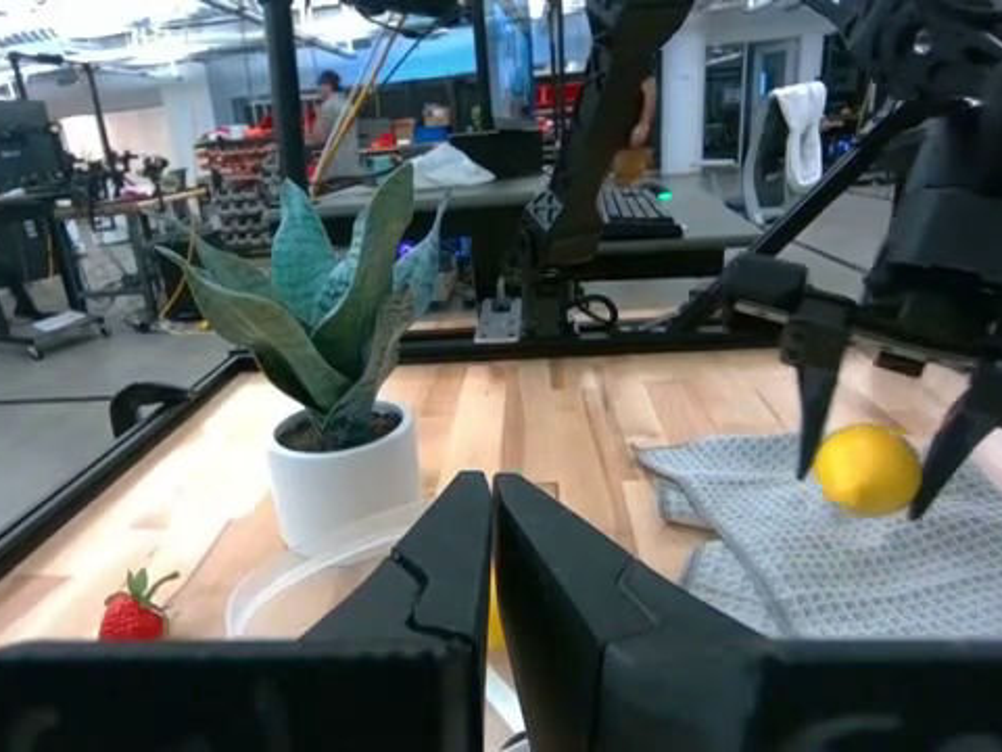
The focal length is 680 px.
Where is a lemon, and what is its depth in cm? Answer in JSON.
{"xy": [865, 468], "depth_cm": 31.4}
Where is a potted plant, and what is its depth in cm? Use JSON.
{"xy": [318, 320], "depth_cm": 40.4}
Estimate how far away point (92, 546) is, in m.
0.45
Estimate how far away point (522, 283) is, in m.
0.74
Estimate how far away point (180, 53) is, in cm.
453.7
